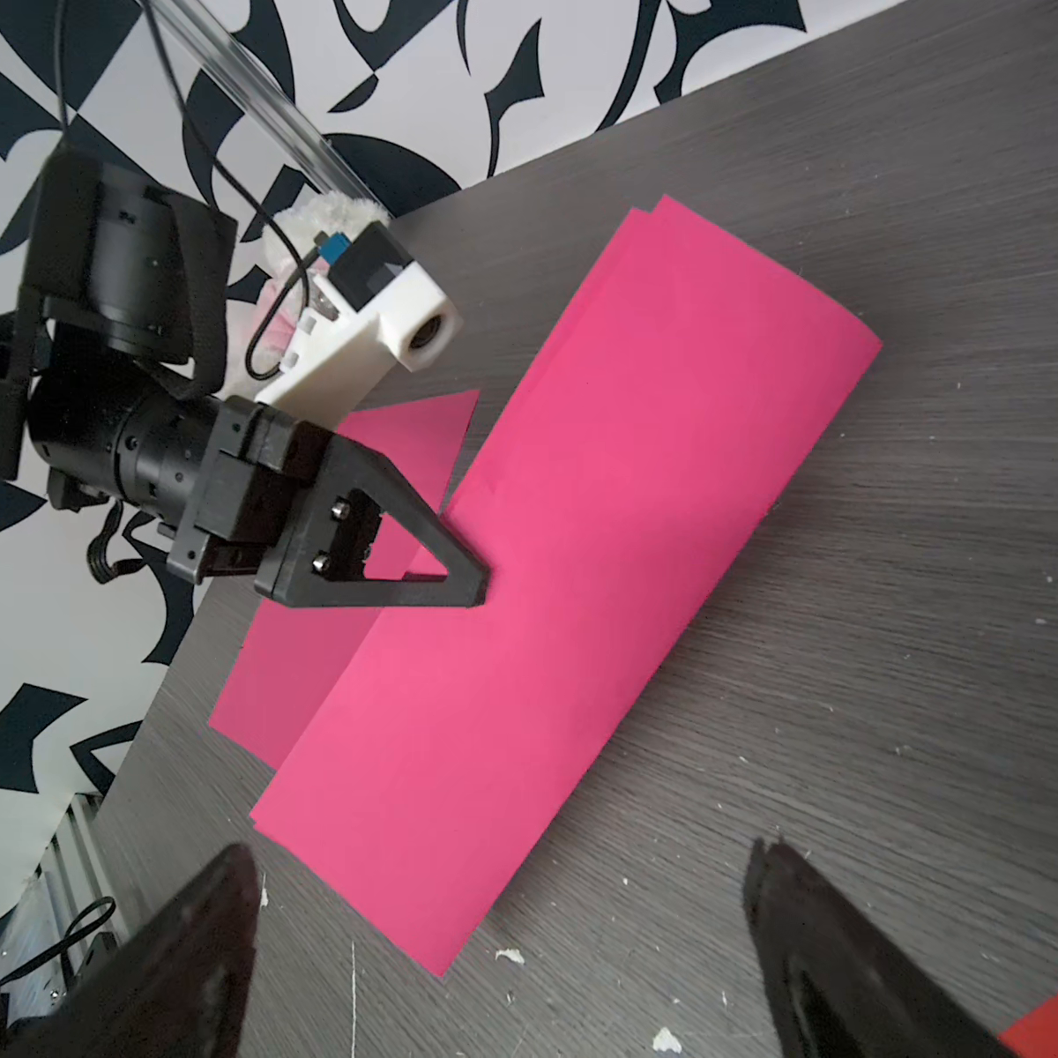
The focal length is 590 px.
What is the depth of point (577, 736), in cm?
23.4
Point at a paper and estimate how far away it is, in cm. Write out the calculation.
Location: (572, 568)
Endpoints: (335, 888), (770, 261)
Size in the image = √((770 - 335)² + (888 - 261)²) = 763 px
Real size ≈ 28.2 cm
Depth = focal length · real size / size in the image = 590 · 28.2 / 763 = 21.8 cm
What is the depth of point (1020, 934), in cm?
17.2
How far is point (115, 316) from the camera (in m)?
0.223
